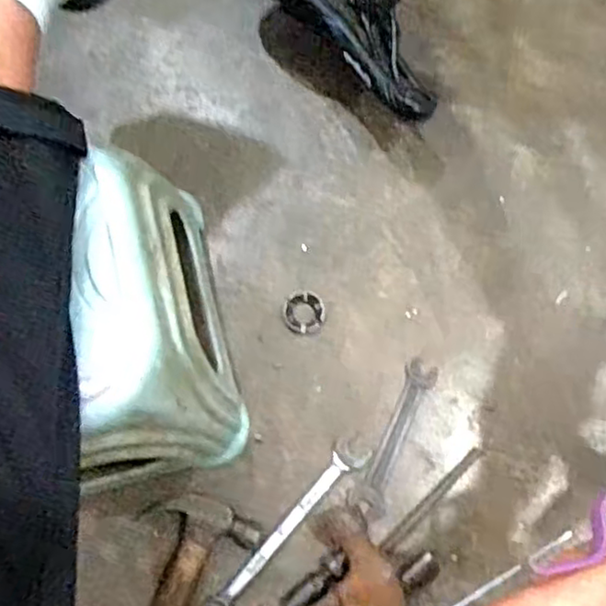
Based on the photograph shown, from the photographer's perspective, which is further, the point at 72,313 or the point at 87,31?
the point at 87,31

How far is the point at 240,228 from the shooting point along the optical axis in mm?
710

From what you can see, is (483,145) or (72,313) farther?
(483,145)

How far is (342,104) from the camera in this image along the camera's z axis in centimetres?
73.1

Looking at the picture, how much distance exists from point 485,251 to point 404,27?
0.269m

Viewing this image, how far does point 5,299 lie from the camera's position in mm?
421

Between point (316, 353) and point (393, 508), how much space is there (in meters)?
0.164

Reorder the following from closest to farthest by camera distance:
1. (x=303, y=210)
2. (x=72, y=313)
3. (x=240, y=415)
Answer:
(x=72, y=313) < (x=240, y=415) < (x=303, y=210)

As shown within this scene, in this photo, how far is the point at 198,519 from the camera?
616 mm

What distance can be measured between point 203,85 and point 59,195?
0.337 metres

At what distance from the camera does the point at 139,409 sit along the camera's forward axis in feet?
1.476

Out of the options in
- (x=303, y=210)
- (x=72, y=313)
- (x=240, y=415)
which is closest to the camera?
(x=72, y=313)

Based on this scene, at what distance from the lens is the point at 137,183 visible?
1.674 feet

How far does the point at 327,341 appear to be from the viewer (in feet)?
2.213

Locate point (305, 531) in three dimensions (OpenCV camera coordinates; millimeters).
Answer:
(3, 211, 627)

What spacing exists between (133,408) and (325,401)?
0.839ft

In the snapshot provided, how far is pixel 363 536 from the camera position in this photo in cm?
58.3

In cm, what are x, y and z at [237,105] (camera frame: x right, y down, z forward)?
(-7.1, -21.4, 73.9)

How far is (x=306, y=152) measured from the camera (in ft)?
2.387

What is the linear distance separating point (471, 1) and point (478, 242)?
284 millimetres

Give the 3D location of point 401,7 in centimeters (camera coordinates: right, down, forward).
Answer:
(10.9, -32.8, 75.9)

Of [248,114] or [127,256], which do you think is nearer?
[127,256]

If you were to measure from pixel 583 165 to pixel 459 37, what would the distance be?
0.197 metres
